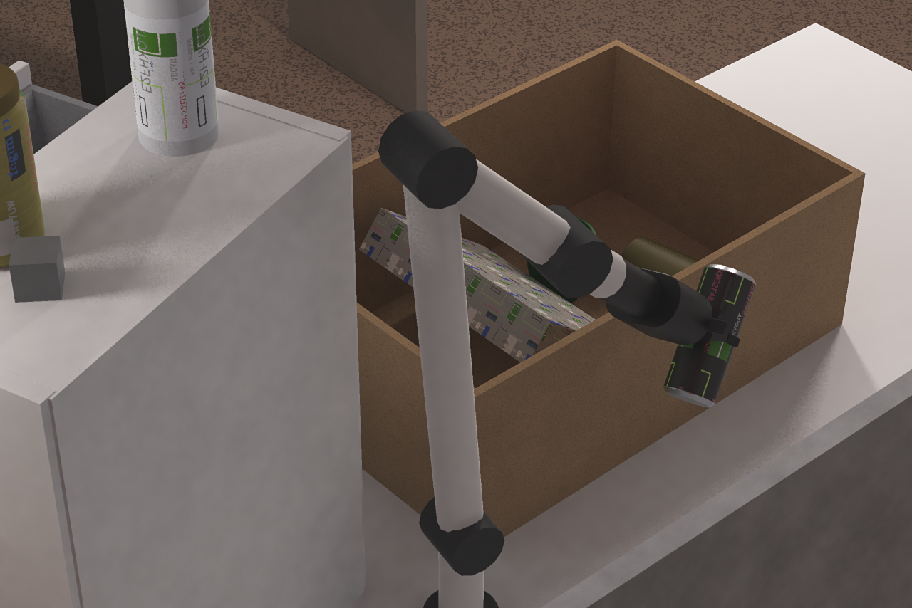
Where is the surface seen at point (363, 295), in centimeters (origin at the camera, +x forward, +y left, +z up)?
(241.9, 11.1, 1.1)

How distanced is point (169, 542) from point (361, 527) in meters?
0.37

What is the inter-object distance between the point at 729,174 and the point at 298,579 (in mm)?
836

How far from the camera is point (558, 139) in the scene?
8.320 ft

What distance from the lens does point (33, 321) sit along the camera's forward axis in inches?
60.35

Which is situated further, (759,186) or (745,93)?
(745,93)

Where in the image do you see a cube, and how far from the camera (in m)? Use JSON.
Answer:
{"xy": [37, 268], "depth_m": 1.534}

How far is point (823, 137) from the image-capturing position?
2.76 meters

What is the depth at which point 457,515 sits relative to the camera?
1898mm

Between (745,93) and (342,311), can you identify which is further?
(745,93)

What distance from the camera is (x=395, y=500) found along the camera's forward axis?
218.7 cm

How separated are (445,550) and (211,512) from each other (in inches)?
11.02

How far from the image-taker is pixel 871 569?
5.380 feet

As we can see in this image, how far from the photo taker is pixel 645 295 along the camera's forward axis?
1839 millimetres

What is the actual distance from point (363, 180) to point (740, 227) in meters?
0.49

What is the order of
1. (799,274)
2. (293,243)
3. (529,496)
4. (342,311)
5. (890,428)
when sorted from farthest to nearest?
(799,274) → (529,496) → (342,311) → (293,243) → (890,428)

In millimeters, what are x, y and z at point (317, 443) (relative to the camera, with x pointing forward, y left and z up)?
(1872, 129, -129)

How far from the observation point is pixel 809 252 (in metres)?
2.30
